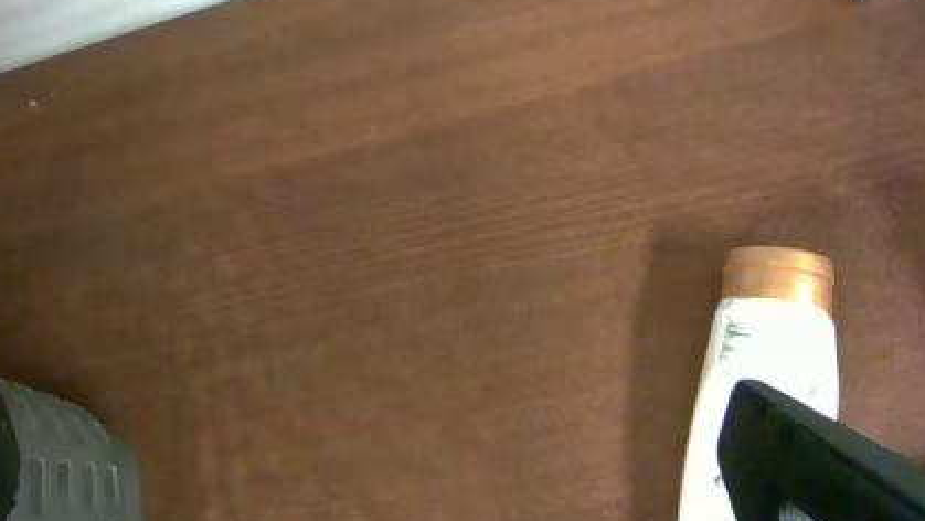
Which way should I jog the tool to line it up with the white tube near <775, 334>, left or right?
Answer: right
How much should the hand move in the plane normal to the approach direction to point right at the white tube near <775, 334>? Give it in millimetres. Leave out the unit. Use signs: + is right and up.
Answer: [187, -141]
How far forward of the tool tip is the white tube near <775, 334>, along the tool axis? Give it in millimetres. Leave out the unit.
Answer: 194
